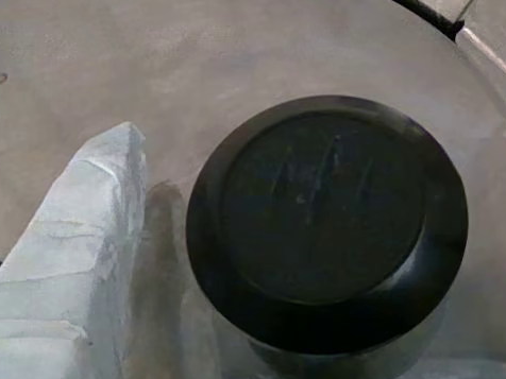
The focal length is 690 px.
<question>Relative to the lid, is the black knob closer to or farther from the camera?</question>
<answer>Closer</answer>
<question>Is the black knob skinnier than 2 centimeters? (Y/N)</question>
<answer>N</answer>
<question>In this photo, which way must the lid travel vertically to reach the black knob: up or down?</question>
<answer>Down</answer>
